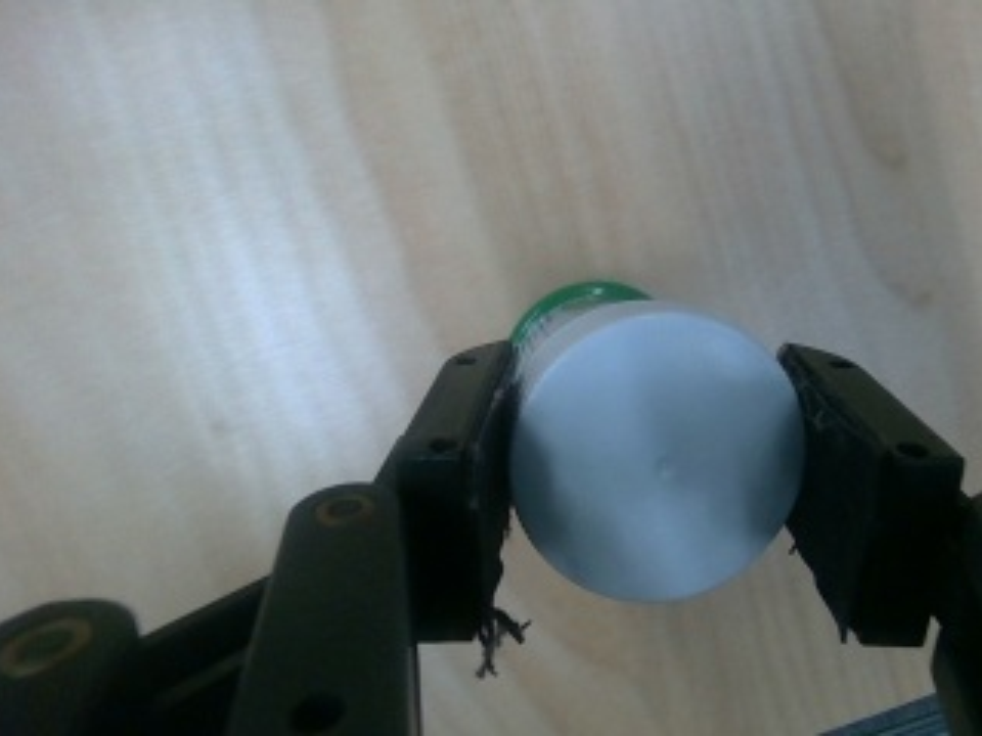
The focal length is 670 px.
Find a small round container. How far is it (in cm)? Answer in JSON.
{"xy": [655, 464], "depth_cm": 8.6}
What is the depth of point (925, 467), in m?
0.072
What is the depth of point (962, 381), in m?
0.161
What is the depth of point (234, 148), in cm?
13.4
